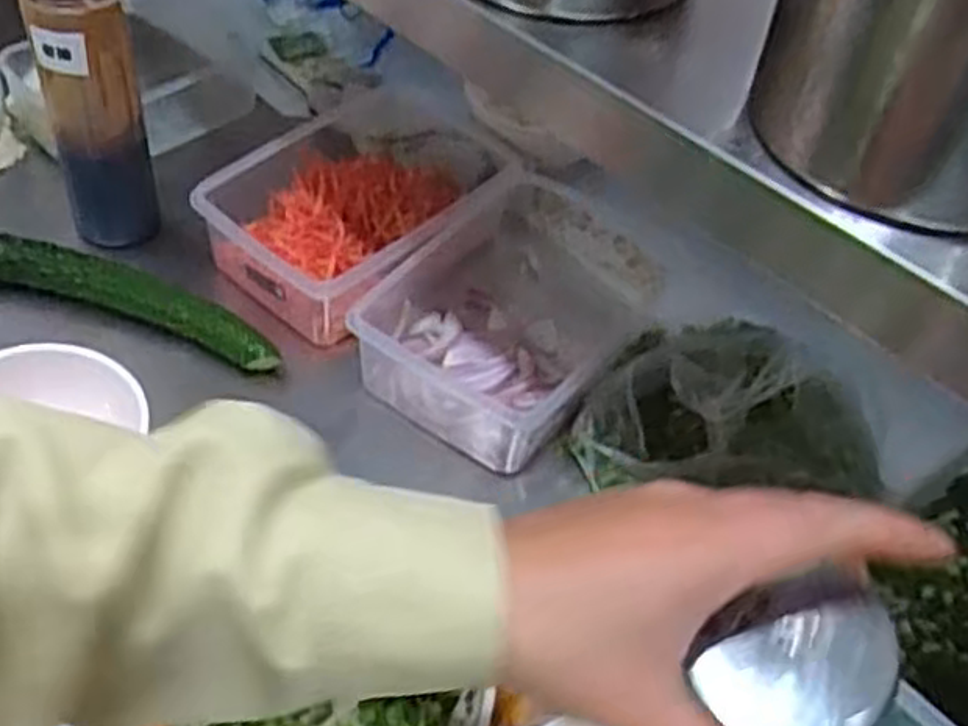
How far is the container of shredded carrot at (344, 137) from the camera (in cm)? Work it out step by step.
Edges: (426, 110), (249, 300)
Actual size ≈ 20.3 cm
Apparent size = sqrt((426 - 249)^2 + (300 - 110)^2) = 260 px
Focal length ≈ 1000 px
Depth = focal length * actual size / apparent size = 1000 * 20.3 / 260 = 78.1 cm
